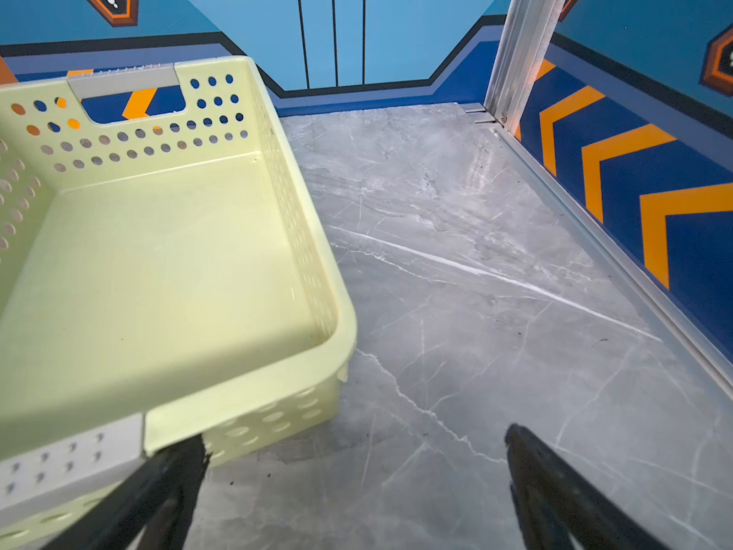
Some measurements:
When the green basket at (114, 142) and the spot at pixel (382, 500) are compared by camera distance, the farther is the green basket at (114, 142).
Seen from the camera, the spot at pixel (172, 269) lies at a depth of 21.5 centimetres.
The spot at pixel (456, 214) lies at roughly 26.5 centimetres from the camera.
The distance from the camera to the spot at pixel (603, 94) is 31.6 centimetres.
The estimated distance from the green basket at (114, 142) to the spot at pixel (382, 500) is 30.8 centimetres.
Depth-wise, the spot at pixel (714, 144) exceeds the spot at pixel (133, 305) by 4.3 centimetres.
